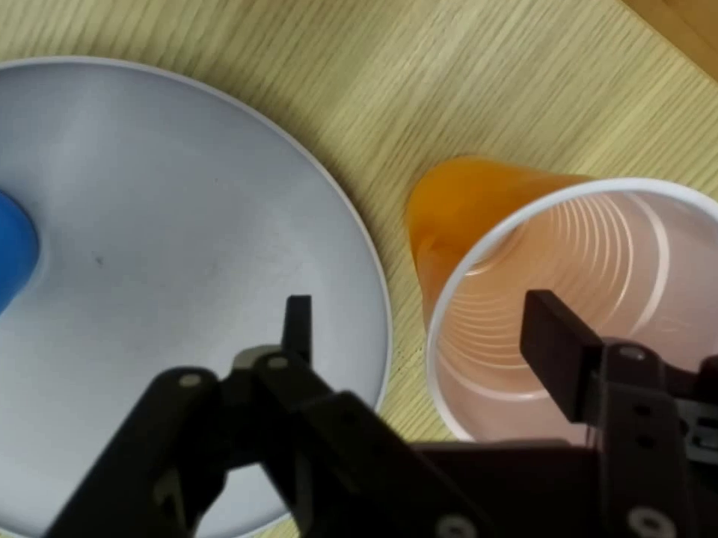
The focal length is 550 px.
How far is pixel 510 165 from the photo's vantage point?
0.699ft

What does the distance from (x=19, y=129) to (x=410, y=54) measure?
16.8 cm

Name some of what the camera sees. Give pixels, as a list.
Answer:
- orange cup [465,202]

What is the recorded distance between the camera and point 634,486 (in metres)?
0.08

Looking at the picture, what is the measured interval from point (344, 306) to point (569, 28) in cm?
15.7

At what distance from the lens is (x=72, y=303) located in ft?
0.83

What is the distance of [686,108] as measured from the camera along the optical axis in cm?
25.6

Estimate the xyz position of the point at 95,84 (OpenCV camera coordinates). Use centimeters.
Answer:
(-10.8, -7.6, 21.5)

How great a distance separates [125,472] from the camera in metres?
0.08

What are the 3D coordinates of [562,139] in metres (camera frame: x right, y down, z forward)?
(0.092, -0.059, 0.255)

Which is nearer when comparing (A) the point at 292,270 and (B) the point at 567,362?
(B) the point at 567,362

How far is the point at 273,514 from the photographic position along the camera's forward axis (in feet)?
1.01

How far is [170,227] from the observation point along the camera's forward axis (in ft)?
0.81

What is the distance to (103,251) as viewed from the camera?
24.6 centimetres

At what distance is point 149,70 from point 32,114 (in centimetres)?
5.5

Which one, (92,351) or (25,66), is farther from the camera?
(92,351)

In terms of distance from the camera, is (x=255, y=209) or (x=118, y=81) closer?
(x=118, y=81)

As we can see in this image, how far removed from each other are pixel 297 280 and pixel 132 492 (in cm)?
18.4
